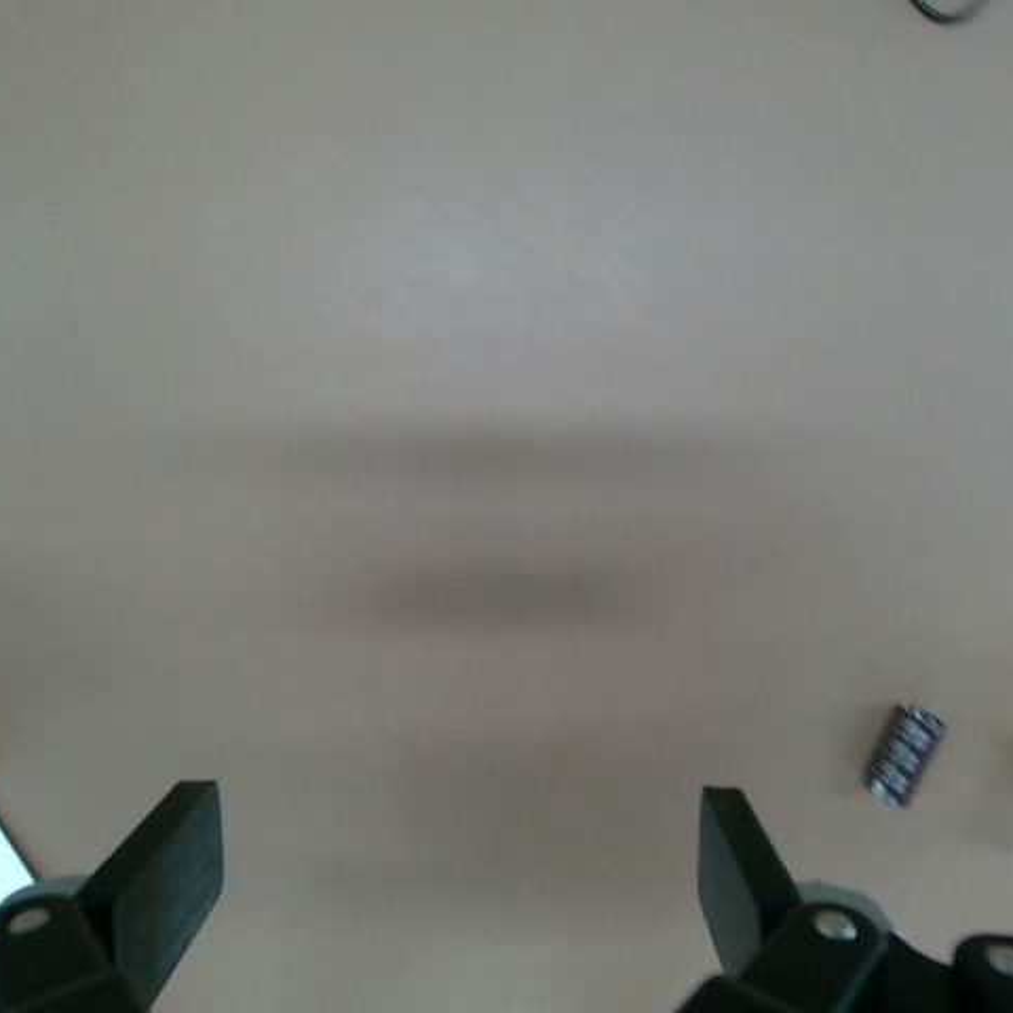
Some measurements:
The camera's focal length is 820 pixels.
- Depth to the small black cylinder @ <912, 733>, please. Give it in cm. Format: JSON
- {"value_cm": 53.3}
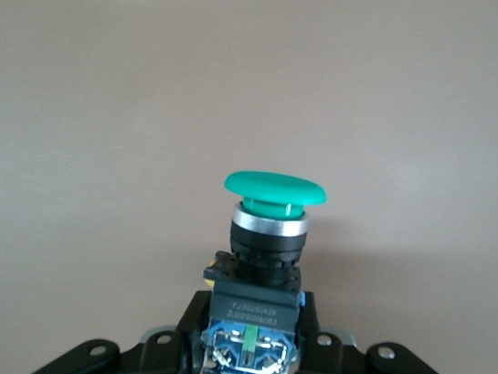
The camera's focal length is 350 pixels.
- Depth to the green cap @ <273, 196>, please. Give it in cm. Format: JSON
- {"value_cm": 12.8}
